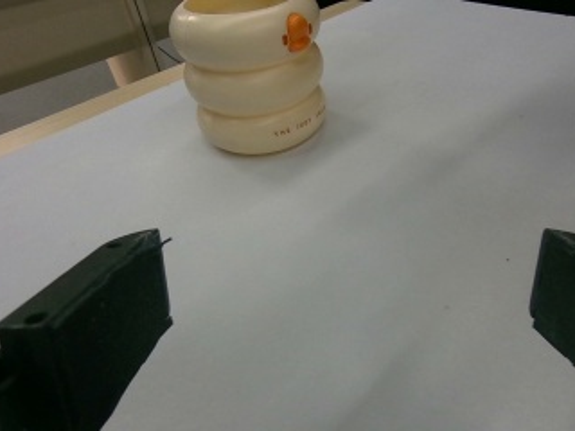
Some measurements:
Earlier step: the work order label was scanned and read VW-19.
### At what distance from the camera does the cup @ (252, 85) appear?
Maybe 26 centimetres.

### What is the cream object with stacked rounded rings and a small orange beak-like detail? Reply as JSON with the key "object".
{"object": "cup-like container"}

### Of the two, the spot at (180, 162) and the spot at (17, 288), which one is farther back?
Looks like the spot at (180, 162).

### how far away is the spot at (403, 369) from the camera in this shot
The depth is 17 centimetres.

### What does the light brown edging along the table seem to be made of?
Wood, or something wood-like

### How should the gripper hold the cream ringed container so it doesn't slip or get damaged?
Gently but firmly, around its sides

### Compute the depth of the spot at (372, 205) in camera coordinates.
Somewhere near 25 centimetres.

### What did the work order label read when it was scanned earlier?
VW-19

